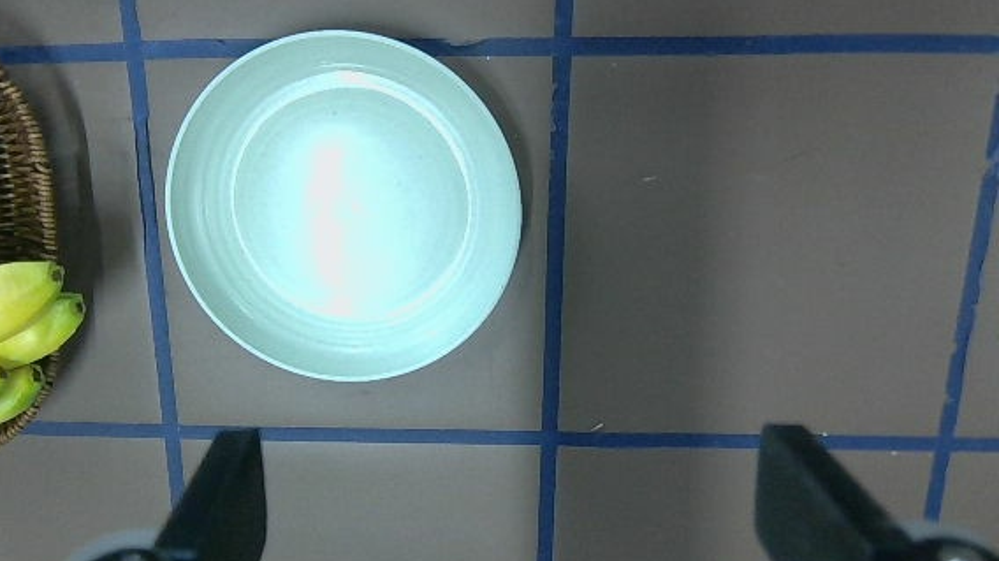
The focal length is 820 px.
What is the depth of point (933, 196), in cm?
45.8
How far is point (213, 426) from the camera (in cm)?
51.9
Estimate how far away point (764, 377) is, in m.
0.491
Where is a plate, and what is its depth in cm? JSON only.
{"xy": [343, 203], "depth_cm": 47.0}
